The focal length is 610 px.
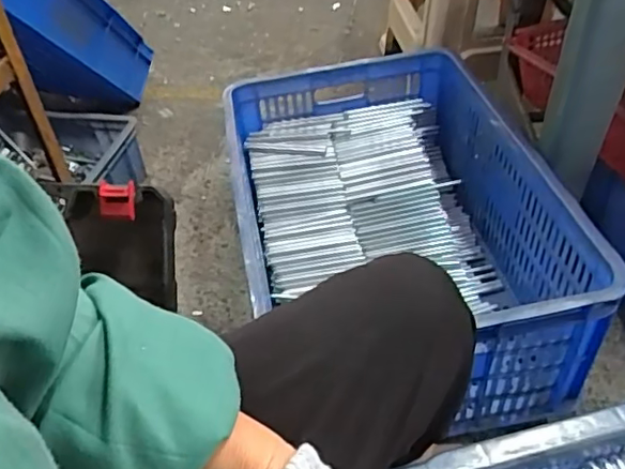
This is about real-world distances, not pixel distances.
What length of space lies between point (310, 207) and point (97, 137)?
504 mm

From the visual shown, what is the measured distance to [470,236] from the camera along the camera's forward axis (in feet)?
3.63

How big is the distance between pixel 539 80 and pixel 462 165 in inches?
8.26

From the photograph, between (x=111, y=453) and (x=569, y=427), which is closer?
(x=111, y=453)

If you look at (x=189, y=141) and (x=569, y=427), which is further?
(x=189, y=141)

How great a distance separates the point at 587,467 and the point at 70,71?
127.3cm

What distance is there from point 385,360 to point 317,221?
26.14 inches

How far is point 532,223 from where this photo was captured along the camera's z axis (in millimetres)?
898

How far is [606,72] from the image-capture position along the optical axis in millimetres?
829

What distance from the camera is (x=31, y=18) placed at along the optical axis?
1.10 m

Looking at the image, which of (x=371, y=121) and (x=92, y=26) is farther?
(x=92, y=26)

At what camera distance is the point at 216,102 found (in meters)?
1.54

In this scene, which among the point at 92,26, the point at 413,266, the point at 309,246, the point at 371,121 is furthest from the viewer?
the point at 92,26

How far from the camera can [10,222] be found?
26.0 cm

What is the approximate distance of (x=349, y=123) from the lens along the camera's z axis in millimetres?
1137

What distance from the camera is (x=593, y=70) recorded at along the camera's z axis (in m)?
0.85

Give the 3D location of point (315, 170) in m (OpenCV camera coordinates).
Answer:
(0.004, -0.112, 1.076)

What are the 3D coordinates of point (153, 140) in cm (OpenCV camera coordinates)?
(-37.7, -22.2, 143.2)

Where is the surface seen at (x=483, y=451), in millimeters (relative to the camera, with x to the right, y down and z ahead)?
(118, 151, 429)

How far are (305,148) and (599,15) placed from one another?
0.50m

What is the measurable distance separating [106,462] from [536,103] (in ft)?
3.83

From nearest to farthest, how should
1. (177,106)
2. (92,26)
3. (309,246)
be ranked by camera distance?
(309,246)
(92,26)
(177,106)

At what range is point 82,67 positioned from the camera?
130.9 centimetres
